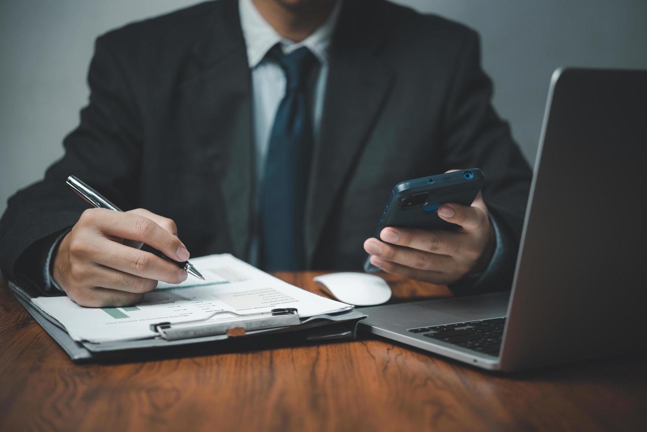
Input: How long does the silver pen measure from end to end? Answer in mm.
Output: Based on the photo, the length of the silver pen is estimated at 145 mm.
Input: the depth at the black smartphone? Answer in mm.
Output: From where the picture was taken, the black smartphone is about 508 mm away.
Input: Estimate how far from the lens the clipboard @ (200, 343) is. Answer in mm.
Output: Along the camera's viewing axis, the clipboard @ (200, 343) is 447 mm out.
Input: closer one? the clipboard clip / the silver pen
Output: Measured from the camera, the closer of the clipboard clip and the silver pen is the clipboard clip.
